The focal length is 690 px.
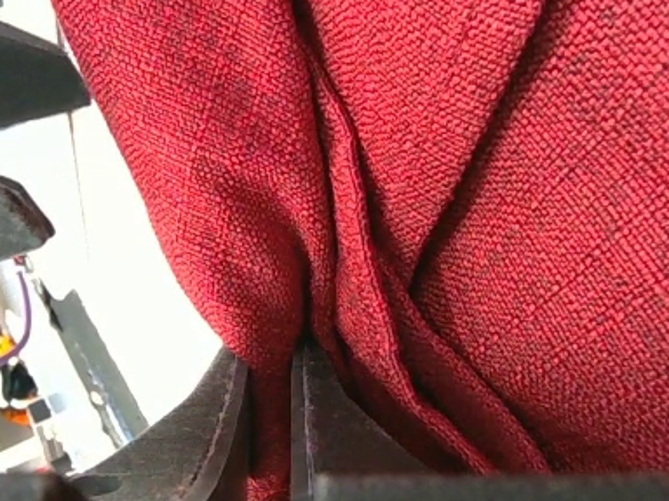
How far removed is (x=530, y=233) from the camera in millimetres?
93

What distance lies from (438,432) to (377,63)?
0.189 ft

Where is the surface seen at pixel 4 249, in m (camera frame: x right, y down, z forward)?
(-0.053, 0.000, 0.106)

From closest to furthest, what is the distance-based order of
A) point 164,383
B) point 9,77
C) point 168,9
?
1. point 168,9
2. point 9,77
3. point 164,383

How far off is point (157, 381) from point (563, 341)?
0.843 ft

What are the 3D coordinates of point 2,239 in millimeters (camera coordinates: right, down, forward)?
(-52, -2, 104)

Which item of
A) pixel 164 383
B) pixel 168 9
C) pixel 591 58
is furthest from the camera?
pixel 164 383

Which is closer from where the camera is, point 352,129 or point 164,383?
point 352,129

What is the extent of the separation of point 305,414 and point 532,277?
0.123 ft

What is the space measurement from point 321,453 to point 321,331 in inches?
1.76

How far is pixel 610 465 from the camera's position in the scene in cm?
9.4

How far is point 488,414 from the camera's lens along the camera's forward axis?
0.106 metres

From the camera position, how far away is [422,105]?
95mm

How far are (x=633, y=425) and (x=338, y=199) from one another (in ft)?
0.181

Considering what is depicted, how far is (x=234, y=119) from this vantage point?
0.108 m

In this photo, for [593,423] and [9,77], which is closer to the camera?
[593,423]

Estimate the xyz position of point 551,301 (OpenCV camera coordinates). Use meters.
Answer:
(0.029, 0.007, 0.093)

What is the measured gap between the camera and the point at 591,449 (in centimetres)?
9.6

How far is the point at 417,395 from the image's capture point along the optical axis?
112 millimetres

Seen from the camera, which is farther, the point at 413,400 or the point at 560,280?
the point at 413,400

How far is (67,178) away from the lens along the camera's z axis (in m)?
0.309

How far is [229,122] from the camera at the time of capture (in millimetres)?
108
